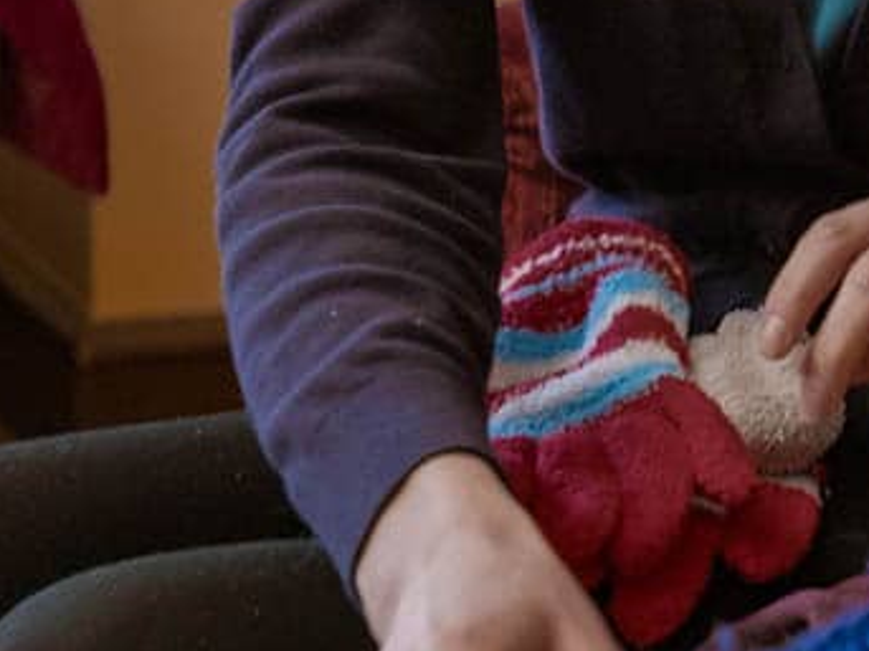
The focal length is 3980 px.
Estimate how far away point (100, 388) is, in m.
3.735
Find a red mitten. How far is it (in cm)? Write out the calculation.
Pixel: (629, 429)
Endpoints: (543, 236), (695, 606)
Size in pixels = sqrt((695 - 543)^2 + (606 - 236)^2) = 400 px
Real size: about 16.2 cm
Depth = focal length * real size / size in pixels = 3980 * 16.2 / 400 = 161.2 cm
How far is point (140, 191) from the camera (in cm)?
372.6
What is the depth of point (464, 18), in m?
1.729
